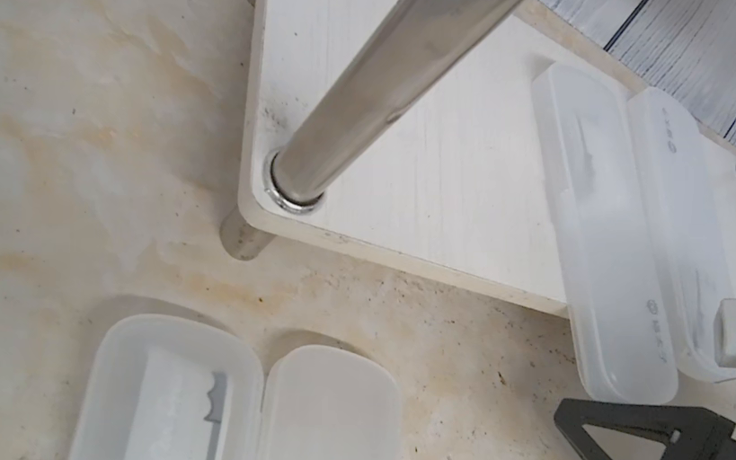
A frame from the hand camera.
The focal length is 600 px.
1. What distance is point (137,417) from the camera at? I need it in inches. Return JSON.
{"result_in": 10.1}
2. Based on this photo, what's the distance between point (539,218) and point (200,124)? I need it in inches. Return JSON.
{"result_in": 8.0}
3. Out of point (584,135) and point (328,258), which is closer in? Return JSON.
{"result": "point (328,258)"}
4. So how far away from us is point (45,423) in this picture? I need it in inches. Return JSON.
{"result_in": 9.5}
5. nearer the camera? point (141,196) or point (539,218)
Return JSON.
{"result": "point (141,196)"}
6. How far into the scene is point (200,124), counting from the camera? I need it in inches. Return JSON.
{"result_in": 13.1}
